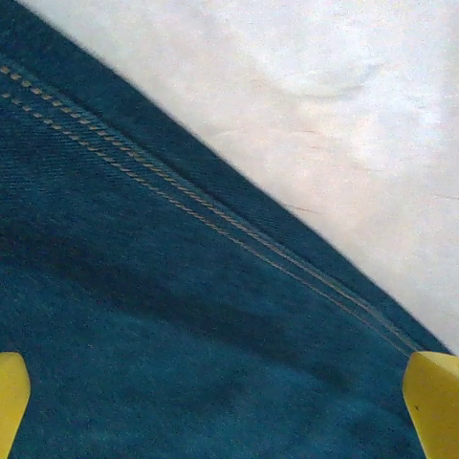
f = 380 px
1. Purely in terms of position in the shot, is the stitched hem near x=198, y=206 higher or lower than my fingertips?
In the shot, the stitched hem near x=198, y=206 appears higher than the fingertips.
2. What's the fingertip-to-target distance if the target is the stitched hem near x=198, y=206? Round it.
Around 7 cm to the stitched hem near x=198, y=206.
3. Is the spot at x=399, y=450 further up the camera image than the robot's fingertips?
No.
